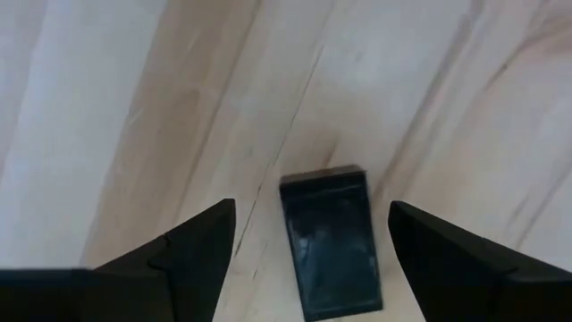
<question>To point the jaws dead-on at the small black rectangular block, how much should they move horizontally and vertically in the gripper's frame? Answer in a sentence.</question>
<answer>To point right at the small black rectangular block, I need to shift 0.7 cm to the right and 1.5 cm down.</answer>
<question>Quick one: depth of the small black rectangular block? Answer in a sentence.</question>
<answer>The depth at the small black rectangular block is 11.8 cm.</answer>
